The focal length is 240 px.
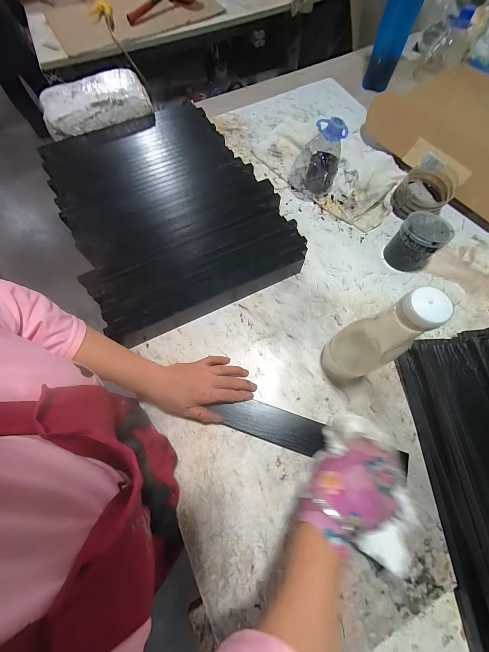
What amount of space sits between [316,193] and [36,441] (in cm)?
64.7

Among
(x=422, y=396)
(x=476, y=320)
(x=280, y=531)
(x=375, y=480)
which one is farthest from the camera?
(x=476, y=320)

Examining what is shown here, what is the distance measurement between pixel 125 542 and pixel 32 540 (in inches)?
2.46

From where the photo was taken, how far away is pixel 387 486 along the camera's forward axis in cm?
29.5

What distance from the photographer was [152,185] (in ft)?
1.793

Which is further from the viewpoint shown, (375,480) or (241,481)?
(241,481)

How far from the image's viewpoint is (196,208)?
19.75 inches

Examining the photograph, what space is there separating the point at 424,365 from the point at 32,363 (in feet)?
1.648

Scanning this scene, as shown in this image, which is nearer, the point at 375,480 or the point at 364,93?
the point at 375,480

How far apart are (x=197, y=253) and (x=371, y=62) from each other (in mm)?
829

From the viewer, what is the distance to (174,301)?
41.8 centimetres

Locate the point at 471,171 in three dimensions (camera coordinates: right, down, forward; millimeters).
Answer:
(482, -329, 508)

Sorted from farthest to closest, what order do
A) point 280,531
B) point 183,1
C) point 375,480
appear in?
point 183,1 > point 280,531 > point 375,480

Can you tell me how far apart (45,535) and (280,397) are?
0.322 m

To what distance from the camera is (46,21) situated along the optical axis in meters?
1.101

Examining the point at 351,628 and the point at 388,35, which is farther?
the point at 388,35

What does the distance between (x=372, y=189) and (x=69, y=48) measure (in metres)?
1.597

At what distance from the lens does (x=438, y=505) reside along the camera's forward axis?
353 mm

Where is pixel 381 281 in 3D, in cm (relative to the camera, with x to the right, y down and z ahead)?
(28.4, -9.2, 49.5)

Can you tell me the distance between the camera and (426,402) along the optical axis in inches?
14.90

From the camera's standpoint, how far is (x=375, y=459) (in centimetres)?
30.9

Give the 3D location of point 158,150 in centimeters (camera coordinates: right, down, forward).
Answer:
(-21.0, -42.9, 58.2)

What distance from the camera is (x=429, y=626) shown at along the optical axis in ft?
1.061
